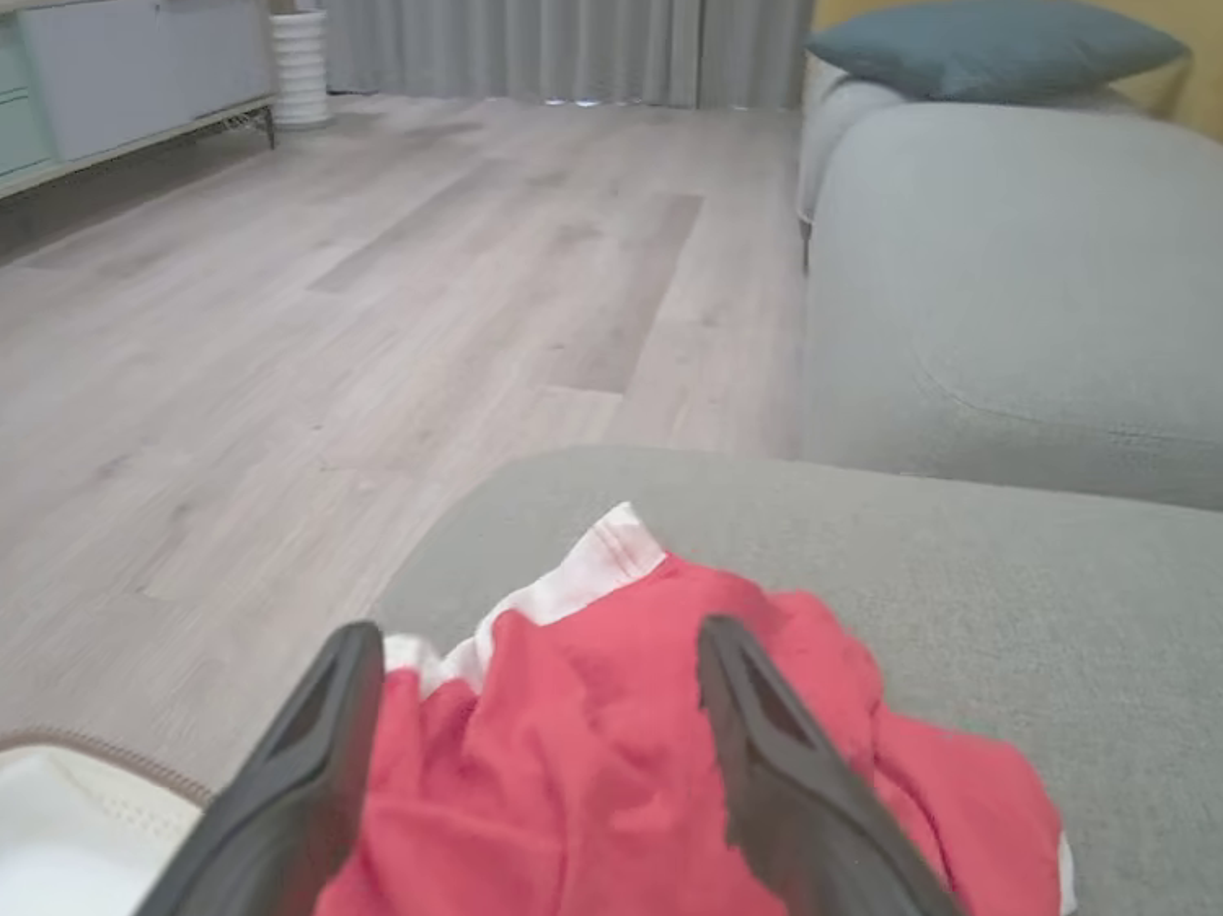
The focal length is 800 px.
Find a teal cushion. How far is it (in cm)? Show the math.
Position in the image: (987, 48)
Opposite edges: (809, 47), (1186, 47)
Apparent span = 1186 − 809 = 377 px
Physical span ≈ 63.7 cm
Distance from the camera = focal length × physical span ÷ apparent span = 800 × 63.7 ÷ 377 = 135.2 cm
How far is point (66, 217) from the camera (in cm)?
209.1
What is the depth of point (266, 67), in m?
2.555
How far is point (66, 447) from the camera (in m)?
1.148
